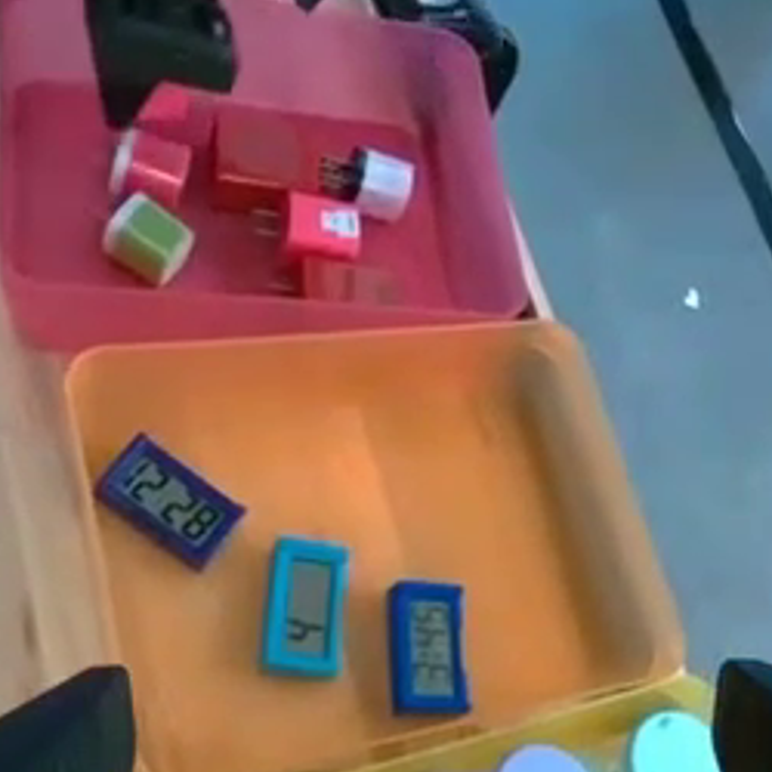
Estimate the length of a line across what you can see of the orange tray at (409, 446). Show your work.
Physical span ≈ 25.9 cm
Edge pixels: (103, 582), (623, 474)
Span in the image = √((623 − 103)² + (582 − 474)²) = 531 px
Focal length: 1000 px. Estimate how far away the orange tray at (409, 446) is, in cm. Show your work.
Distance from the camera = focal length × physical span / span in the image = 1000 × 25.9 / 531 = 48.8 cm
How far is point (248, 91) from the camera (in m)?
0.556
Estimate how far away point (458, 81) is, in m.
0.571
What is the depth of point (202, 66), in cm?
40.6
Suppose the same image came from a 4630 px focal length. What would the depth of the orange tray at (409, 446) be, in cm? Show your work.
Distance from the camera = focal length × physical span / span in the image = 4630 × 25.9 / 531 = 225.8 cm
